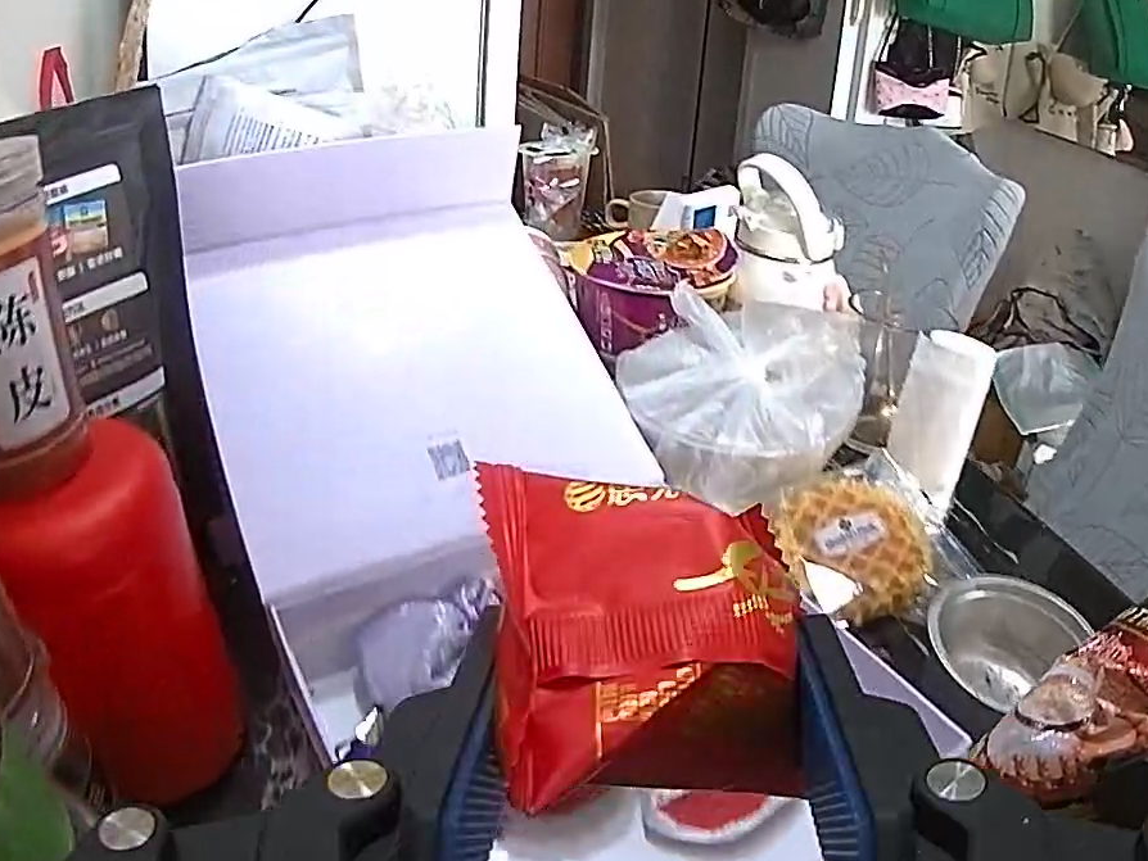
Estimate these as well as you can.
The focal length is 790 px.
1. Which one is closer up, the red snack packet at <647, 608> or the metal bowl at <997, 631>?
The red snack packet.
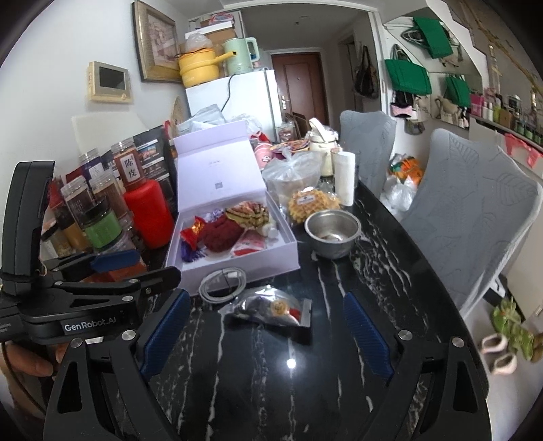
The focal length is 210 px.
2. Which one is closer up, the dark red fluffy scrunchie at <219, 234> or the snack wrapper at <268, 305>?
The snack wrapper.
